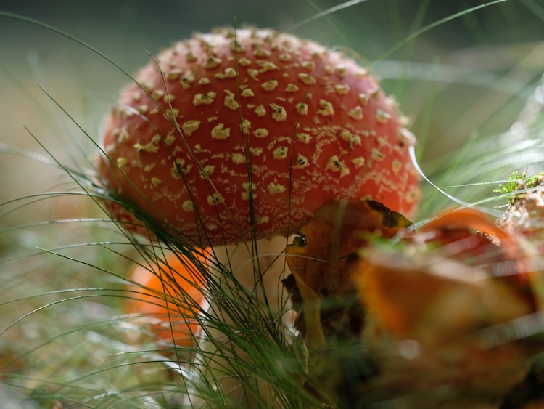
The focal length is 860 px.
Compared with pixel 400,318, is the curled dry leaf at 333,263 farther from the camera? yes
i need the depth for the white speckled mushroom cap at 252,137 around 23.5 cm
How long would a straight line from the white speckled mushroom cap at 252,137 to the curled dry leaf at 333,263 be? around 4.3 cm
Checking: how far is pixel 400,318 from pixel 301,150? around 7.1 cm
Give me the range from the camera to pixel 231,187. around 23.2 cm
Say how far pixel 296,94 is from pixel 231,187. around 3.3 cm
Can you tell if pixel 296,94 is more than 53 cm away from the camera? no
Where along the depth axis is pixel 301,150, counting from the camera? around 23.6 cm
